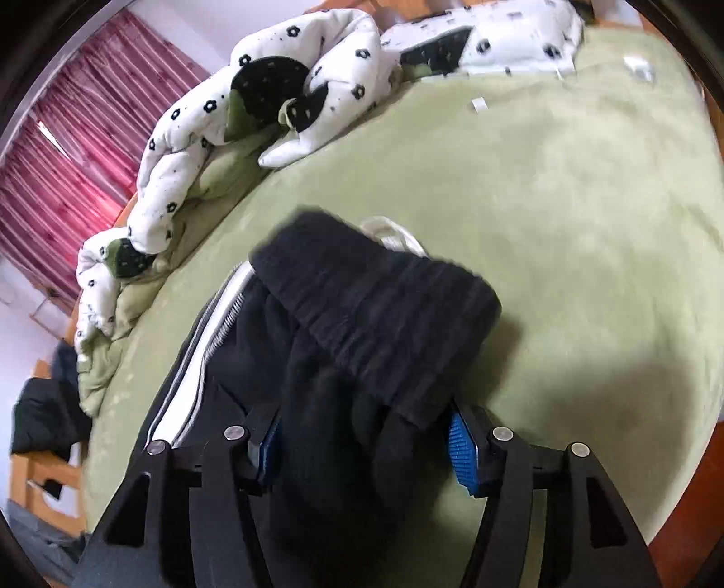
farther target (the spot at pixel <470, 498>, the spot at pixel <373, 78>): the spot at pixel <373, 78>
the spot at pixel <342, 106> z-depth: 350 millimetres
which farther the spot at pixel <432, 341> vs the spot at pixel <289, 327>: the spot at pixel <289, 327>
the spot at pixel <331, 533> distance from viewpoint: 81 millimetres
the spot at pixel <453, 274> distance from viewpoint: 99 millimetres
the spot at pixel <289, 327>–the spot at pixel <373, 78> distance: 441 millimetres
